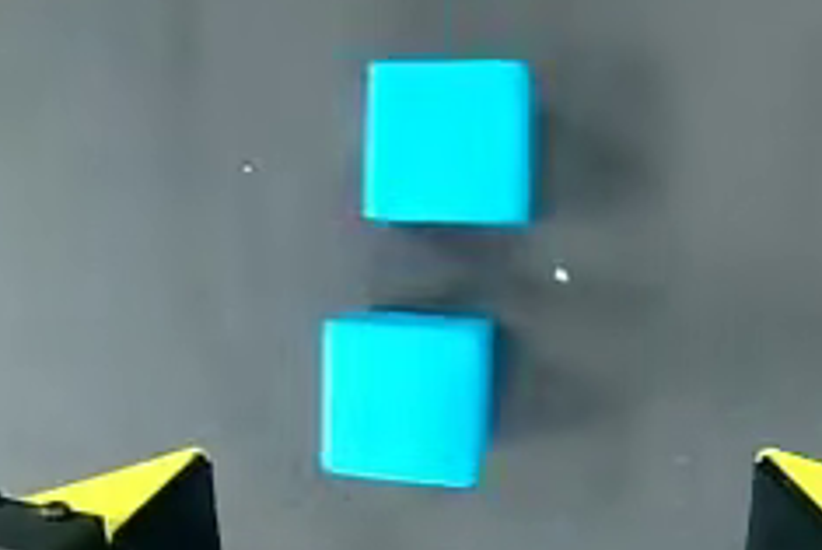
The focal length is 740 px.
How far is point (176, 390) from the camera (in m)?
0.166
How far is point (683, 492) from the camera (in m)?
0.155
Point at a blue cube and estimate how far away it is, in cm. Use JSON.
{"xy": [452, 120], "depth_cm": 13.5}
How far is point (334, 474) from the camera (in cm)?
16.2
